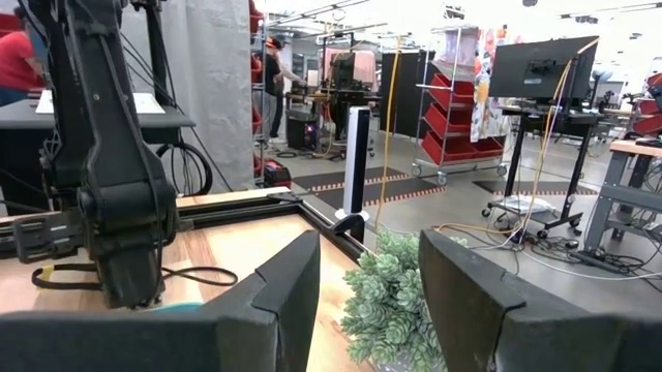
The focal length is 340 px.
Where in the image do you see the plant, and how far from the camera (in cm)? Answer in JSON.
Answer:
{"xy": [388, 295], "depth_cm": 27.1}

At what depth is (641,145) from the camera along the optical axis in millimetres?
2068

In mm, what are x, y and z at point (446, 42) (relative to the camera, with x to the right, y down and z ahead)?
(1197, -1572, 3624)

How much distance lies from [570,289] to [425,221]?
1.16 m

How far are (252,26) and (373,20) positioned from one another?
135.32 inches

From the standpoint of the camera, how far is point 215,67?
2.08 metres

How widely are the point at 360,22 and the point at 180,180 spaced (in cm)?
460.2

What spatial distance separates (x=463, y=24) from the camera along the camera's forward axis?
349.4cm

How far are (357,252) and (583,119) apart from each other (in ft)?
8.49

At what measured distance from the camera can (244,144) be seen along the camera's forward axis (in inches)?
91.04

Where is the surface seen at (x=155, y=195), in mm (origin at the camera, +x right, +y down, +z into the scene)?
(-176, 8, 325)

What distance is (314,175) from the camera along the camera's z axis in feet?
13.37

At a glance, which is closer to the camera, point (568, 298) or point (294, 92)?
point (568, 298)

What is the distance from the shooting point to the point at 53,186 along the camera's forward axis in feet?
1.57

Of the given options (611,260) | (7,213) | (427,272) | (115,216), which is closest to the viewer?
(427,272)

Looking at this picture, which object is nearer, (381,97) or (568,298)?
(568,298)

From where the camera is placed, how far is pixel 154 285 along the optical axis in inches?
13.98

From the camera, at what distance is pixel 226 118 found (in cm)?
219.4
